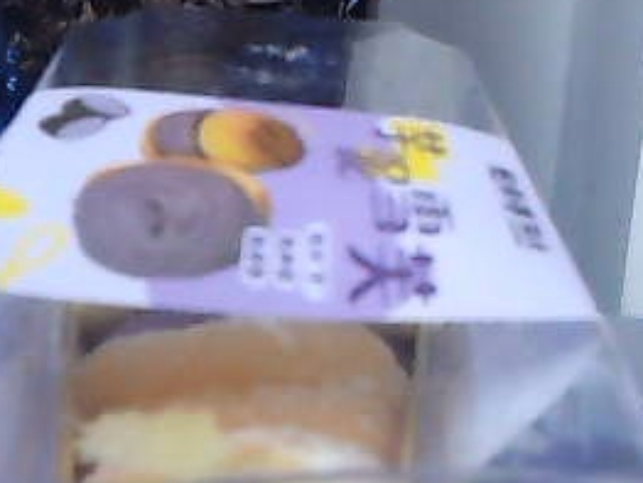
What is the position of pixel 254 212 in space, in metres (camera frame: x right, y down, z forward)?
(-0.007, -0.003, 0.109)

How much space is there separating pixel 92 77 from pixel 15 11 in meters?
0.424

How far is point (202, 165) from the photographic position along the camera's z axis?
115 mm

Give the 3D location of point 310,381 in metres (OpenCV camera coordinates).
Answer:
(-0.001, 0.012, 0.096)

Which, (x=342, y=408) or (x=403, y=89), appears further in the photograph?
(x=403, y=89)

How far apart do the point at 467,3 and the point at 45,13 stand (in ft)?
0.770

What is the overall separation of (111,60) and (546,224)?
0.183 ft

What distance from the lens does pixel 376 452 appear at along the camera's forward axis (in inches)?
3.63

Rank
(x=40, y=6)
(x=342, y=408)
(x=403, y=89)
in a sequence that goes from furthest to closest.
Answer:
1. (x=40, y=6)
2. (x=403, y=89)
3. (x=342, y=408)

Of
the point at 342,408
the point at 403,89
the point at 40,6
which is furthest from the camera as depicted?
the point at 40,6

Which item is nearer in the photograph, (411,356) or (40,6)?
(411,356)

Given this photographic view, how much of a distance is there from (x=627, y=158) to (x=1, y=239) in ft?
1.333

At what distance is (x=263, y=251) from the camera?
0.105m

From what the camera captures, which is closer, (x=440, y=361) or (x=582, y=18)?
(x=440, y=361)

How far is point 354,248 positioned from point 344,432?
0.020 m

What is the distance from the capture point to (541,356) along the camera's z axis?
98 mm

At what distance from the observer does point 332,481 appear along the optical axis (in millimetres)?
88

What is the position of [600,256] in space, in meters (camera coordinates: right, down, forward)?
(0.130, 0.007, 0.521)

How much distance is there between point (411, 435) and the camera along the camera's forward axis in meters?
0.093

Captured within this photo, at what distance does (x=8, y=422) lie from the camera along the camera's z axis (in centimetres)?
9.1

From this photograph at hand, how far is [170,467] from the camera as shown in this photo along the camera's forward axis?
90 millimetres

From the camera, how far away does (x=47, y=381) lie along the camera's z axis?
0.094m
